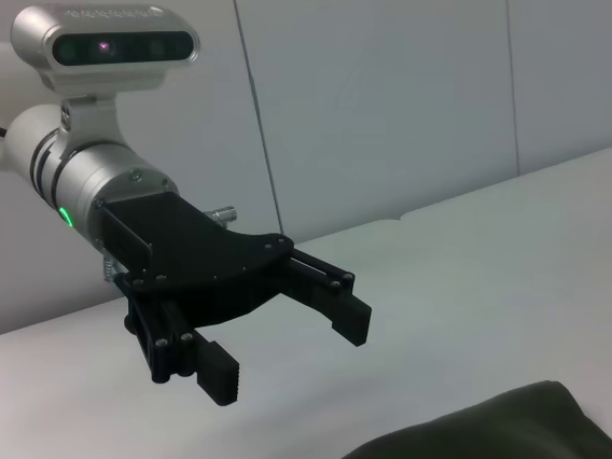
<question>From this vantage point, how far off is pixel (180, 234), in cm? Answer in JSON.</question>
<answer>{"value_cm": 33.8}</answer>
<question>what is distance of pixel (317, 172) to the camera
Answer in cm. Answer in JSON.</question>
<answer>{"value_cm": 86.9}</answer>
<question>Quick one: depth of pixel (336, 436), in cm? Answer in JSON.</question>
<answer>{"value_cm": 46.7}</answer>
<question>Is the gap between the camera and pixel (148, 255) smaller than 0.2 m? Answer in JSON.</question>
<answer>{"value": false}</answer>
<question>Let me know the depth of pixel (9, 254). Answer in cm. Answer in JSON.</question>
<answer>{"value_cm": 78.1}</answer>
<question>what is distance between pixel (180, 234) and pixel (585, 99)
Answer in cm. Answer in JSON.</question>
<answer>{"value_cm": 82.2}</answer>
